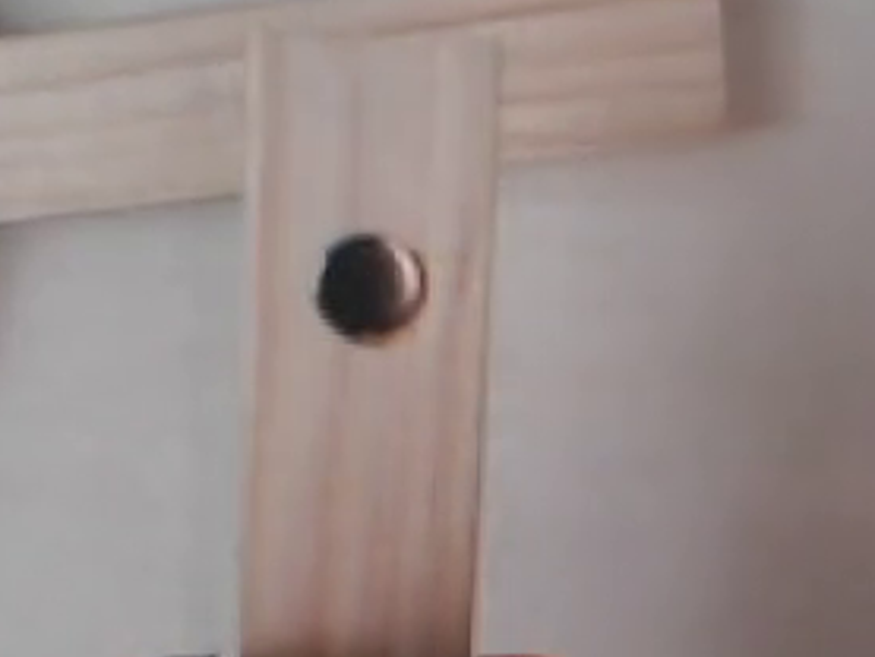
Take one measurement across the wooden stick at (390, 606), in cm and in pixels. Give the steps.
True size ≈ 1.5 cm
Edges: (243, 603), (470, 609)
Size in the image = √((470 - 243)² + (609 - 603)²) = 227 px
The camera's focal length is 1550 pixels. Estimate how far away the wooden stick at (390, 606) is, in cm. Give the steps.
Depth = focal length × true size / size in the image = 1550 × 1.5 / 227 = 10.2 cm
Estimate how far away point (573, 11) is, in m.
0.149
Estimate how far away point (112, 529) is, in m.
0.169
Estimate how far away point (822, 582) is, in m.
0.161
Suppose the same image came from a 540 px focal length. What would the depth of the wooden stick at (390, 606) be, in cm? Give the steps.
Depth = focal length × true size / size in the image = 540 × 1.5 / 227 = 3.6 cm
